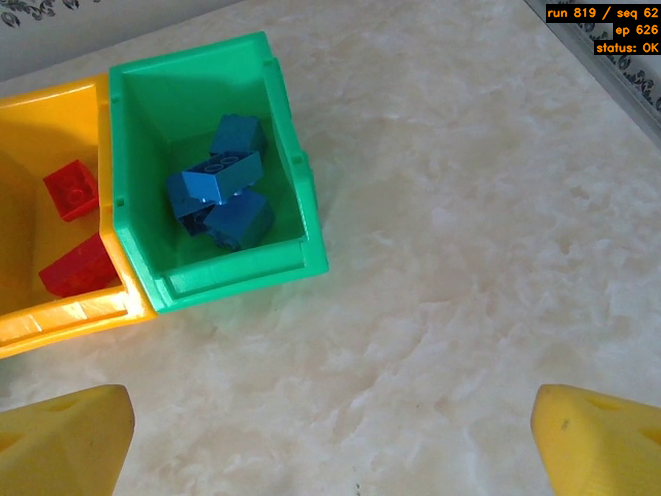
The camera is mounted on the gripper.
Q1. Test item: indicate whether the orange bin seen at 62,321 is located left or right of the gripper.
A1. With the gripper as reference, the orange bin seen at 62,321 sits to the left.

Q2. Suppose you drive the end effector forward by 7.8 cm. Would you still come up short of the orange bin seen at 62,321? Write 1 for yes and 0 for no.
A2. 1

